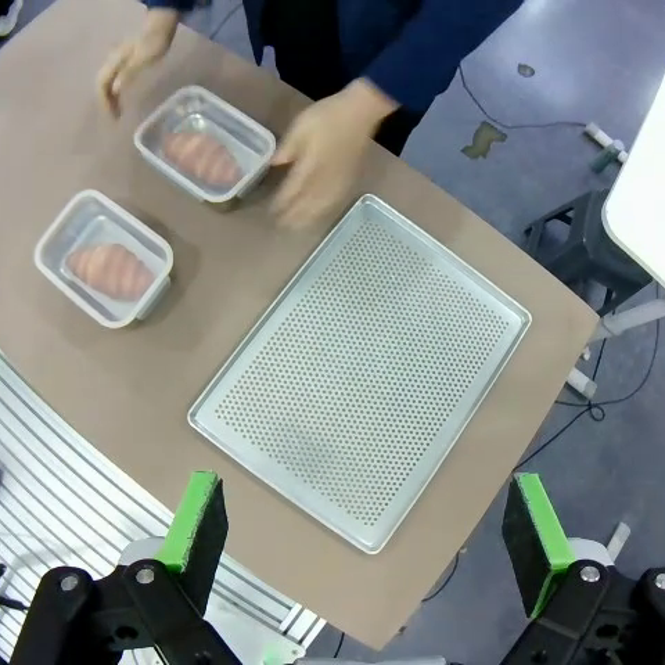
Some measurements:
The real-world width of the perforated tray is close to 308 millimeters.
